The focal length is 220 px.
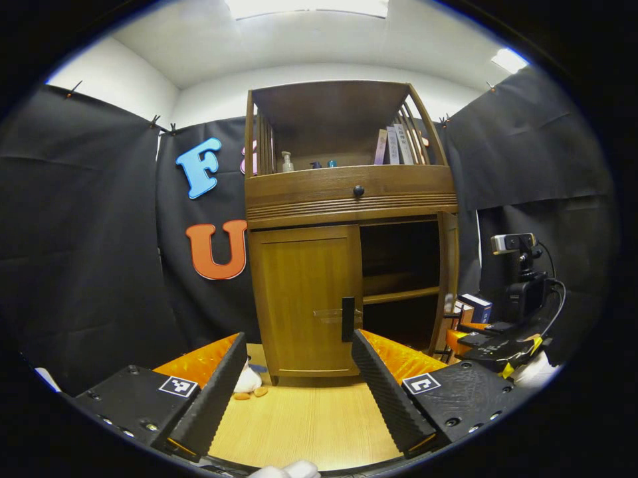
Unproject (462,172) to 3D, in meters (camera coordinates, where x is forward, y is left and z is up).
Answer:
(1.079, -0.931, 0.485)

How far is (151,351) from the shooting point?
61.2 centimetres

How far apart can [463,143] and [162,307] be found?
6.668 ft

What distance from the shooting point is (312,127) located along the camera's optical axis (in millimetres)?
802

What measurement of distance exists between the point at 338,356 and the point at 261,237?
0.419 meters

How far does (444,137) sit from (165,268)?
1.923 meters

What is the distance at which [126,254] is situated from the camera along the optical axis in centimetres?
63.5

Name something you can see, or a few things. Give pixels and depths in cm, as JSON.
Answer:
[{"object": "brown wooden cabinet", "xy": [348, 199], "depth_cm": 49.5}]

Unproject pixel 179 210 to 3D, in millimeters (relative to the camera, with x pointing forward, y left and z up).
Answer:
(897, 698, 170)

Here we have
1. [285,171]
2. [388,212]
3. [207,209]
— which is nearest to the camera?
[388,212]

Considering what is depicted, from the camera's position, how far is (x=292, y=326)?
501 mm

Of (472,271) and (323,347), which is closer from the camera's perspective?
(323,347)

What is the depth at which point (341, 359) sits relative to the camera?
496mm

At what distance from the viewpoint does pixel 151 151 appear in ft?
2.569

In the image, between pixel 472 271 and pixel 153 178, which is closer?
pixel 153 178

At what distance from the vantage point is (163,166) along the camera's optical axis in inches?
34.30

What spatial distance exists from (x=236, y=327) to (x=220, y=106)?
1.601 m

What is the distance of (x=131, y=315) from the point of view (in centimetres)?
58.7
